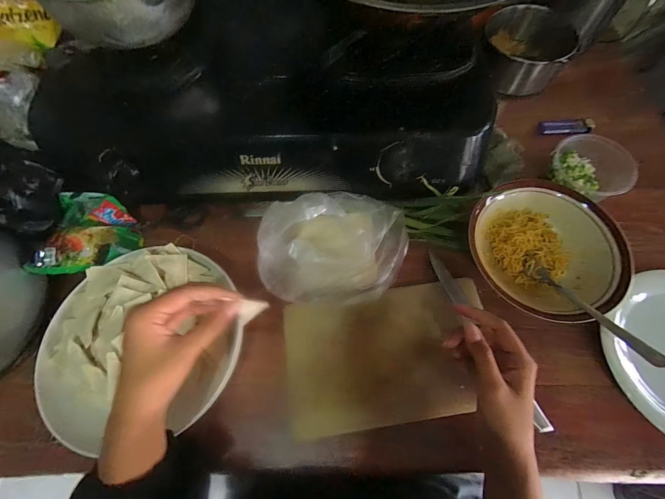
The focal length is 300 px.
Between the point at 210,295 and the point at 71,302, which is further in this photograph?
the point at 71,302

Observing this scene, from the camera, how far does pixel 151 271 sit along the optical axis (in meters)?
0.351

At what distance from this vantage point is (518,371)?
26.2cm

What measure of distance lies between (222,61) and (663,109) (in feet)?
3.273

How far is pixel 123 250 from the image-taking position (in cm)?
37.4

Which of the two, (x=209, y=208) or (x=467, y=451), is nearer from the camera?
(x=467, y=451)

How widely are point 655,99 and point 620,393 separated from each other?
0.783m

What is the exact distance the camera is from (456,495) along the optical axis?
1.302ft

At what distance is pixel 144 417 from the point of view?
22.4 cm

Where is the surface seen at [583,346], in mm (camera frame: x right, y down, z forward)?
(282, 109, 333)

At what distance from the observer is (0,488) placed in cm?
89.9

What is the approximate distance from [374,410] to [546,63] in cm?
57.6

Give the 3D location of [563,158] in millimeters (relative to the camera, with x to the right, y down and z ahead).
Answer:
(315, -124, 404)

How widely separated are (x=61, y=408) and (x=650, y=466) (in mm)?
625

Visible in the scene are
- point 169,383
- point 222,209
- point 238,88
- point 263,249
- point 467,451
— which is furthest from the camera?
point 238,88

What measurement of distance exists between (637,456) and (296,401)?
0.369 meters

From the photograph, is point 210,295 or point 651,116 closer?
point 210,295

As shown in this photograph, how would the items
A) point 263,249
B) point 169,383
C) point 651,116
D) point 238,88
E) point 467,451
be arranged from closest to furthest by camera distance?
point 169,383, point 263,249, point 467,451, point 238,88, point 651,116

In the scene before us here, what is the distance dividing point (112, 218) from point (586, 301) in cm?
58.7

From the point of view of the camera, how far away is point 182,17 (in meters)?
0.372

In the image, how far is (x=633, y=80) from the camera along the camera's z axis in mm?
710

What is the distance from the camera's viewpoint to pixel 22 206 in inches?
13.25

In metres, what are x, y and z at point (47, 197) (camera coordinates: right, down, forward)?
(-0.348, -0.063, 0.361)
